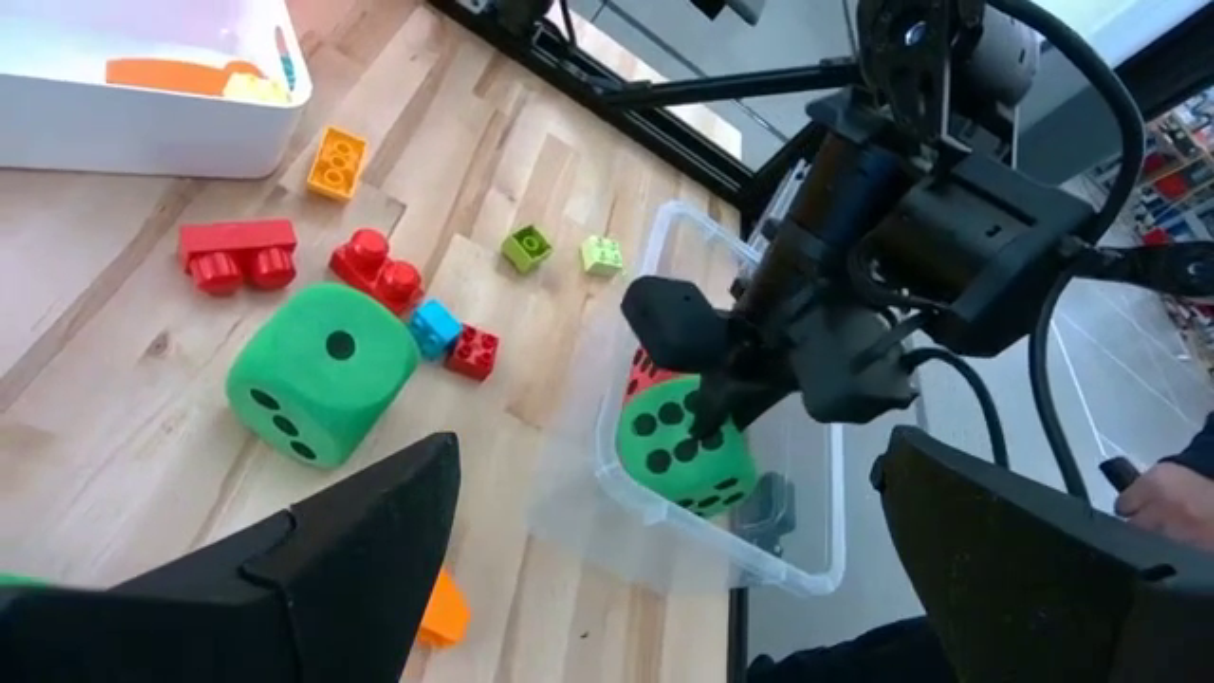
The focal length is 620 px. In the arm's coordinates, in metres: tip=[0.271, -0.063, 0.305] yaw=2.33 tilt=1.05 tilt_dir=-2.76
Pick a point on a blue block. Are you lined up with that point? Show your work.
Blue block: at (437, 329)
Going straight down, the gripper lands at: (316, 651)
Gap right in the picture ~ 0.024 m
Gap up in the picture ~ 0.206 m
Picture right, in the arm's axes = (cos(yaw), sin(yaw)) = (cos(2.33), sin(2.33)) = (-0.688, 0.725)
Picture up, in the arm's axes = (-sin(yaw), cos(yaw)) = (-0.725, -0.688)
Move = gap right * picture right + gap up * picture up = 0.024 * (-0.688, 0.725) + 0.206 * (-0.725, -0.688) = (-0.166, -0.124) m
Goal = tip + move = (0.271, -0.063) + (-0.166, -0.124) = (0.105, -0.187) m
Length of the move = sqrt((-0.166)**2 + (-0.124)**2) = 0.207 m
Lined up (within 0.02 m)? 0.207 >= 0.02, so no
